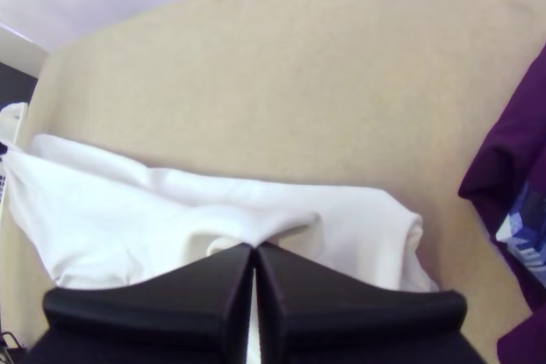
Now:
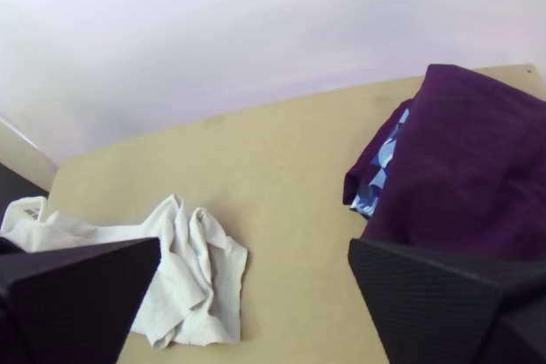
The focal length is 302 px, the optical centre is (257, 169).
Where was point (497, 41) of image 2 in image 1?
out of view
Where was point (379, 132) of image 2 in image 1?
[540, 71]
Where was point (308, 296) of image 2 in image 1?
hidden
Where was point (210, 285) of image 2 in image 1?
hidden
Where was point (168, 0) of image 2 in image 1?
out of view
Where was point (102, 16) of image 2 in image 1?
out of view
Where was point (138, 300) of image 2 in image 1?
on the gripper
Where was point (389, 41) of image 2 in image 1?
out of view
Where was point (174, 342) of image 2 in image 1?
hidden
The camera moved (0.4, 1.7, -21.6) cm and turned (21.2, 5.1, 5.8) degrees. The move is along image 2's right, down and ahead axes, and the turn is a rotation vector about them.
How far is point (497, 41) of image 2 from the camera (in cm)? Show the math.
Same point in image 1: out of view, so can't triangulate
Estimated depth ≈ 42.5 cm
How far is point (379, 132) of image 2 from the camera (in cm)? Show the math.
Same point in image 1: (540, 71)
Lens distortion: too large to triangulate
Estimated depth ≈ 36.4 cm
